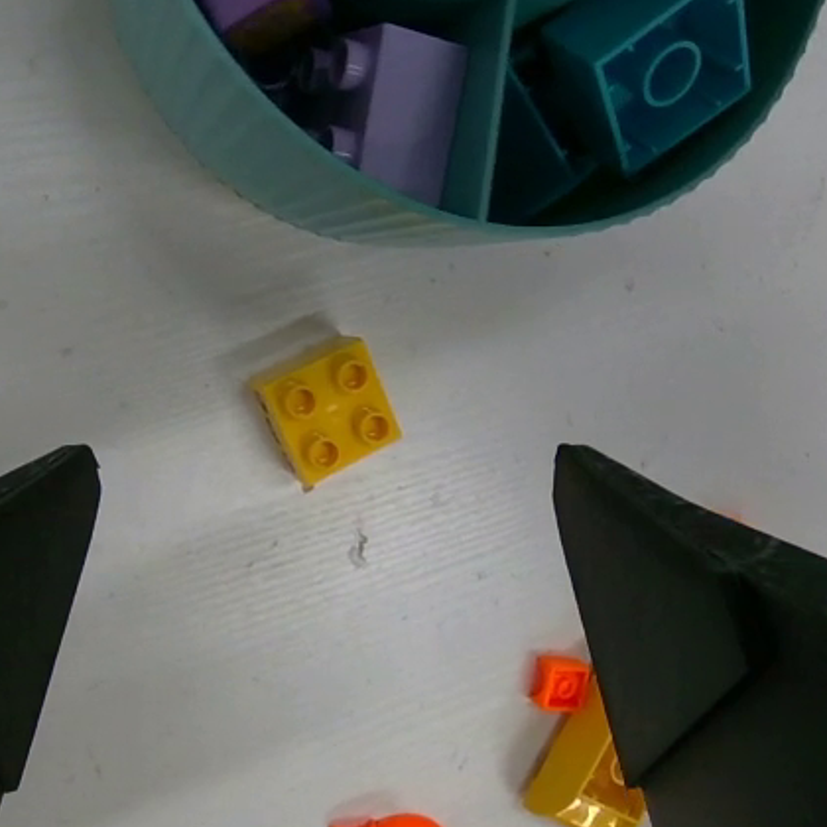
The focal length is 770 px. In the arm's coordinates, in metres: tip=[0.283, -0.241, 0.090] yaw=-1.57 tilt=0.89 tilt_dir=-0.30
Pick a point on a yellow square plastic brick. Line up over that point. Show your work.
Yellow square plastic brick: at (325, 402)
Going straight down, the gripper lands at: (240, 422)
Offset right in the image ≈ 0.020 m
Offset up in the image ≈ 0.006 m
Image right, in the arm's axes = (cos(yaw), sin(yaw)) = (cos(-1.57), sin(-1.57)) = (0.001, -1.000)
Image up, in the arm's axes = (-sin(yaw), cos(yaw)) = (1.000, 0.001)
Move = offset right * image right + offset up * image up = 0.020 * (0.001, -1.000) + 0.006 * (1.000, 0.001) = (0.006, -0.020) m
New position = tip + move = (0.283, -0.241) + (0.006, -0.020) = (0.289, -0.261) m
Distance to move = sqrt(0.006^2 + (-0.020)^2) = 0.021 m
Already lined up (within 0.02 m)? 0.021 >= 0.02, so no
